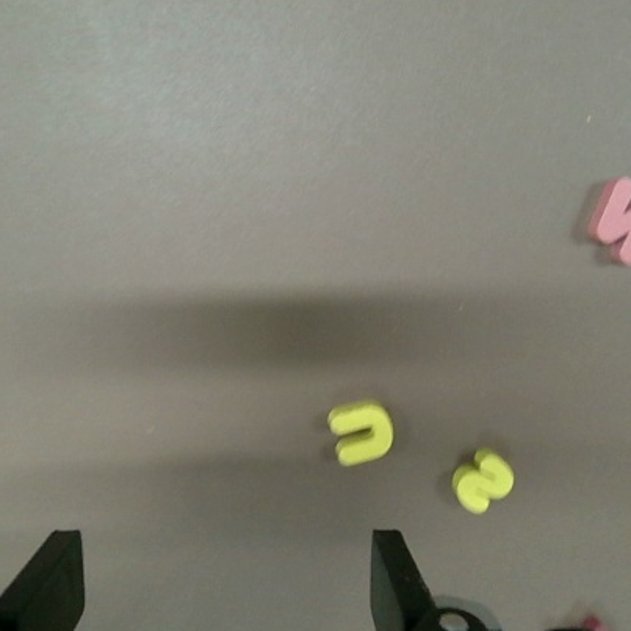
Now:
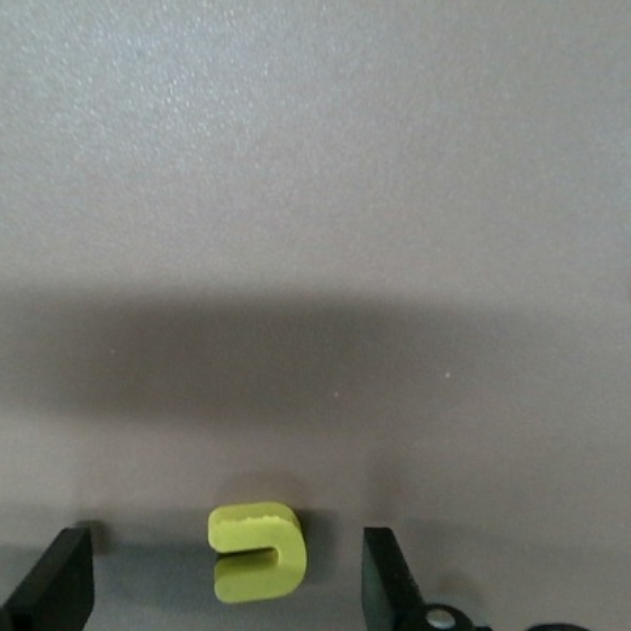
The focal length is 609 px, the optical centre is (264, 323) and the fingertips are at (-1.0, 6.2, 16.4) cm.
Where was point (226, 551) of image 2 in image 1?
[342, 434]
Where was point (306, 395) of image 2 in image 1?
[377, 332]
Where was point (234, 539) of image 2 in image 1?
[346, 425]
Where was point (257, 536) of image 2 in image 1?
[360, 421]
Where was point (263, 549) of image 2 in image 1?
[365, 429]
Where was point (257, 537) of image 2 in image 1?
[361, 422]
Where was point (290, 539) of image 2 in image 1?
[381, 421]
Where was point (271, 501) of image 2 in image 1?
[367, 399]
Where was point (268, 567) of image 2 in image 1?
[369, 440]
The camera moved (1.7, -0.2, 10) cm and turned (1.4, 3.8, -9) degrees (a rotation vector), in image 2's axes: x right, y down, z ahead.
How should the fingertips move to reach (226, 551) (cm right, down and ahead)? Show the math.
Same point in image 1: (342, 434)
Lens distortion: small
With the camera's turn undone = (342, 434) rotated by (-1.4, -3.8, 9) degrees = (282, 456)
Parallax in y = 456 − 551 = -95 px
Pixels from centre = 456 − 323 = 133 px
Depth = (focal length × move down − pixels from centre × move ahead) ÷ parallax = (609 × (-0.2) − 133 × 10) ÷ (-95) = (-121.8 − 1330) ÷ (-95) = -1451.8 ÷ (-95) = 15.3 cm
Right of the camera = (x − centre x) × depth ÷ focal length = (226 − 264) × 15.3 ÷ 609 = -1.0 cm
Down from the camera = (y − centre y) × depth ÷ focal length = (551 − 323) × 15.3 ÷ 609 = 5.7 cm
From the fingertips = (right, down, depth) − fingertips = (-1.0, 5.7, 15.3) − (-1.0, 6.2, 16.4) = (0.0, -0.5, -1.1) cm
Between the fingers? yes
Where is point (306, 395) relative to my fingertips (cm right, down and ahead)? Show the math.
Same point in image 1: (377, 332)
Lens distortion: small
With the camera's turn undone = (377, 332) rotated by (-1.4, -3.8, 9) degrees = (332, 361)
Parallax in y = 361 − 395 = -34 px
Pixels from centre = 361 − 323 = 38 px
Depth = (focal length × move down − pixels from centre × move ahead) ÷ parallax = (609 × (-0.2) − 38 × 10) ÷ (-34) = (-121.8 − 380) ÷ (-34) = -501.8 ÷ (-34) = 14.8 cm
Right of the camera = (x − centre x) × depth ÷ focal length = (306 − 264) × 14.8 ÷ 609 = 1.0 cm
Down from the camera = (y − centre y) × depth ÷ focal length = (395 − 323) × 14.8 ÷ 609 = 1.7 cm
From the fingertips = (right, down, depth) − fingertips = (1.0, 1.7, 14.8) − (-1.0, 6.2, 16.4) = (2.0, -4.5, -1.6) cm
Between the fingers? no
